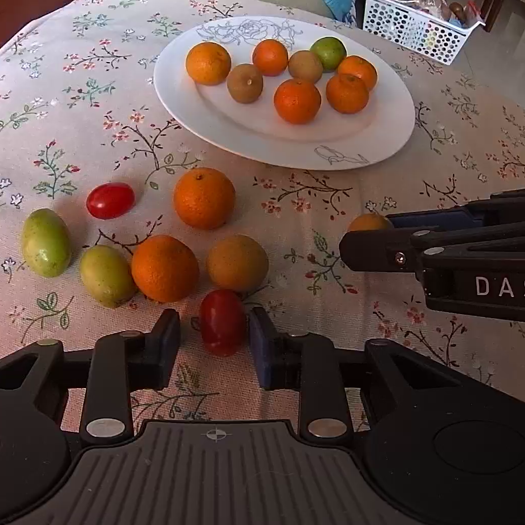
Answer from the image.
Is the breadth of the brownish-yellow fruit at <237, 263> smaller than 0.6 inches?
no

How far is the red cherry tomato at <223, 323> to the counter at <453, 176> (inches)? Just the number.
8.4

Depth reading at the green oval fruit at <46, 242> (inches)? Just the number.
6.6

Planning a pinch grasp on the orange mandarin: how wide is it (inches)? Just the number.
1.2

